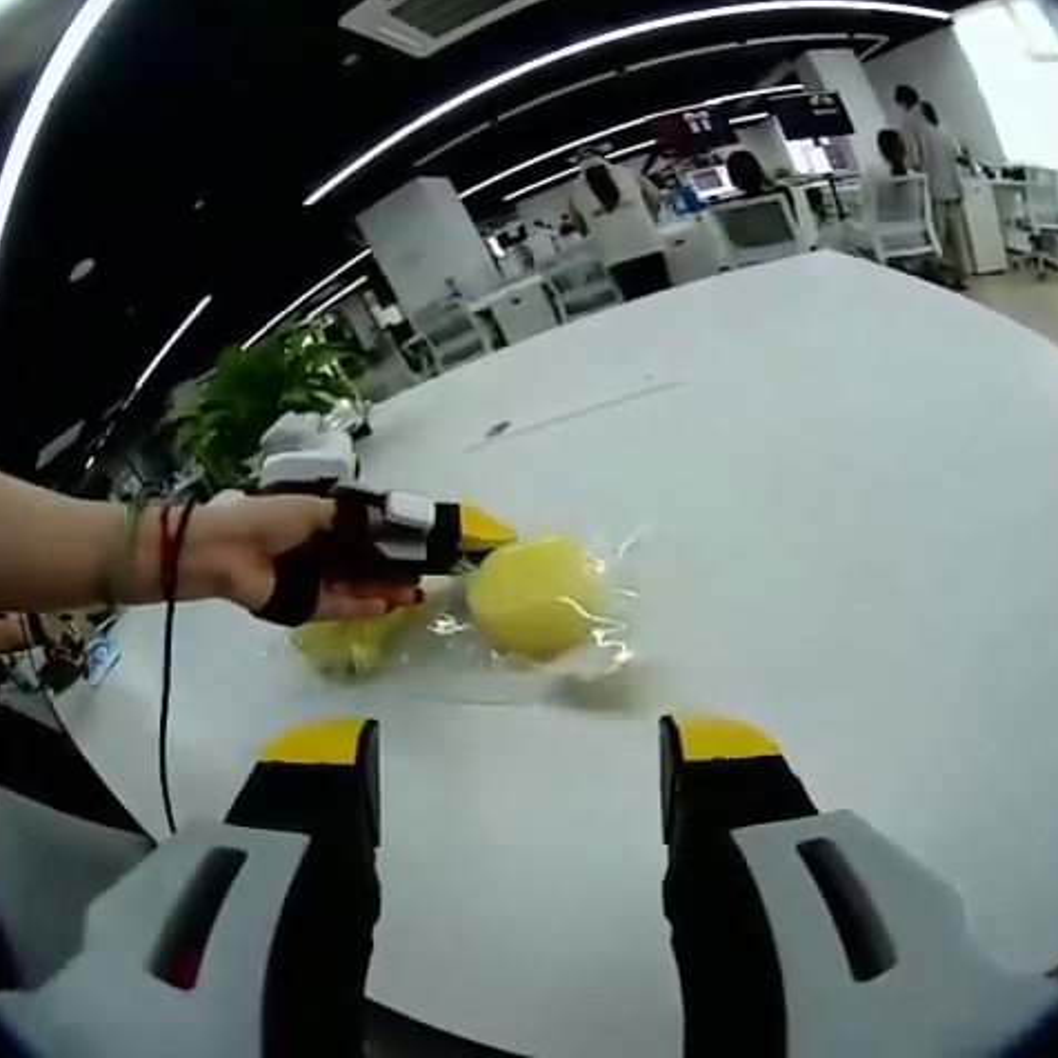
If the photo were rotated 90 degrees counterclockwise, would the round yellow block at (539,592) appear above or below the plant?
Above
If the photo were cut along a vertical line running between the plant and the round yellow block at (539,592), which piece would hold the plant, the right or left one?
Left
If two balls were rolled at equal speed straight from the camera, one to the round yellow block at (539,592) and one to the plant, which object would be hit later, the plant or the round yellow block at (539,592)?
The plant
Of the plant and the round yellow block at (539,592), is the round yellow block at (539,592) the one that isn't nearer the camera?
No
Plotting raw top-origin pixel (x, y) centers on a standard y-up chart, which point sits nearer the chart's top, the plant or the round yellow block at (539,592)?
The round yellow block
